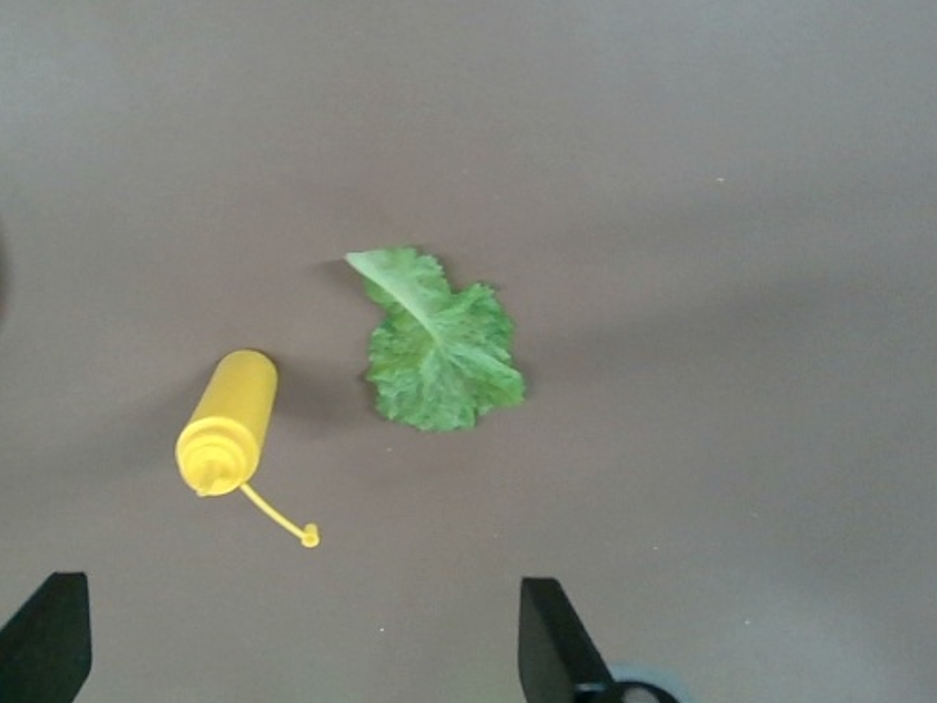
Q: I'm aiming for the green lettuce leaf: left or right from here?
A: right
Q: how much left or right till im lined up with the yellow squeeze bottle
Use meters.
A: left by 0.067
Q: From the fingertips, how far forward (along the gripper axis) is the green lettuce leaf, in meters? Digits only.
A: 0.381
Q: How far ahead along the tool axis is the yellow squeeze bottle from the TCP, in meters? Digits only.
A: 0.249
